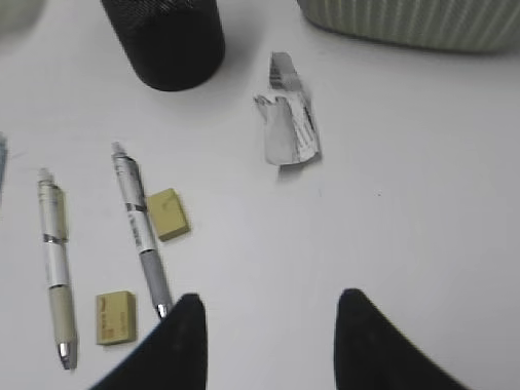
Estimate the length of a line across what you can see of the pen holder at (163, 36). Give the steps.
Physical size ≈ 7.4 cm
Edges: (121, 45), (224, 45)
Size in pixels = 224 - 121 = 103 px
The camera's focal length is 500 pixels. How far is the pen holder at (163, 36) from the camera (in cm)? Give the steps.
Distance = focal length × physical size / size in pixels = 500 × 7.4 / 103 = 35.9 cm
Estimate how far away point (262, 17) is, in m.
0.408
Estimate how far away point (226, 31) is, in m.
0.405
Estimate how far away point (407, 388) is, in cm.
7.9
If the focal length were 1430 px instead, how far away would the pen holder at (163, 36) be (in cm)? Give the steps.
Distance = focal length × physical size / size in pixels = 1430 × 7.4 / 103 = 102.7 cm
